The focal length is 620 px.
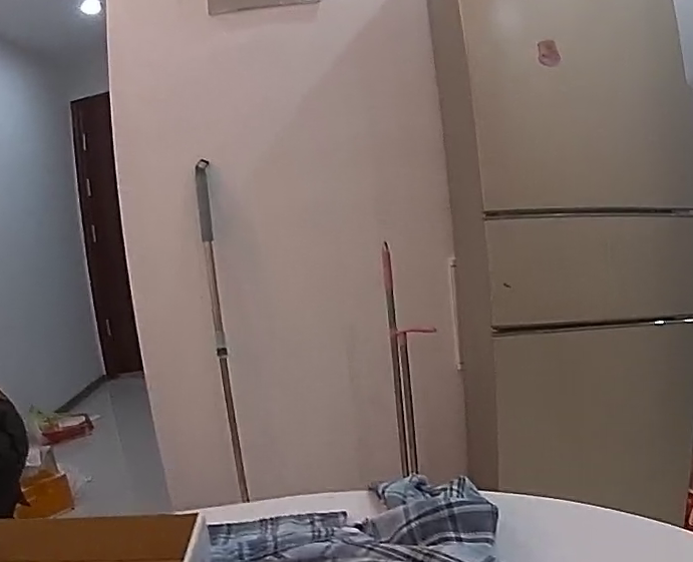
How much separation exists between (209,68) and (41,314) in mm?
2527

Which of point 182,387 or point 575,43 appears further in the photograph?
point 182,387

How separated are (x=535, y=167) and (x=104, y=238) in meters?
3.811

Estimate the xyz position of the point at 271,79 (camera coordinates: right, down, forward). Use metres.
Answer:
(-0.214, -0.592, 1.717)

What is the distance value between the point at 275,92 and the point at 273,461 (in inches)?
42.95

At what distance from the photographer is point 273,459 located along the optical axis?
70.44 inches

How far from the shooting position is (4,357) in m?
3.034

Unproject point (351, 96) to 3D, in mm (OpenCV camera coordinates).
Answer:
(12, -534, 1719)

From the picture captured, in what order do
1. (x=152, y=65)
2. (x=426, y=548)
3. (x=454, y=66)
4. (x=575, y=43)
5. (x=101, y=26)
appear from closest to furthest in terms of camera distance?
(x=426, y=548)
(x=575, y=43)
(x=454, y=66)
(x=152, y=65)
(x=101, y=26)

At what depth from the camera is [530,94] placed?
123.9 cm

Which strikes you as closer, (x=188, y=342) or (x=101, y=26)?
(x=188, y=342)

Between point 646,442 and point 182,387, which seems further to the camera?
point 182,387

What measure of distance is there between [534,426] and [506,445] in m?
0.076

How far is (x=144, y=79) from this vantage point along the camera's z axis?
1.716m

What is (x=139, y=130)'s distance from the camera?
1.728 m

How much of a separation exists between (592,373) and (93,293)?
3.970 meters

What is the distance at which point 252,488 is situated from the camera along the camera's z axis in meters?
1.798

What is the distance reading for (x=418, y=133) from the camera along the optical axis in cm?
172.6

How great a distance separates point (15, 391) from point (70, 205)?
1.650m

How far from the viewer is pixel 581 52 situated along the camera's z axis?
1.225 m

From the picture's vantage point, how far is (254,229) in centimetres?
174.8

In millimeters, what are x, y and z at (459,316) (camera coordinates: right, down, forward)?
(312, 93, 1691)

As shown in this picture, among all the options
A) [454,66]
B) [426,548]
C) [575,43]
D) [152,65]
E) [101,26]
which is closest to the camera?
[426,548]
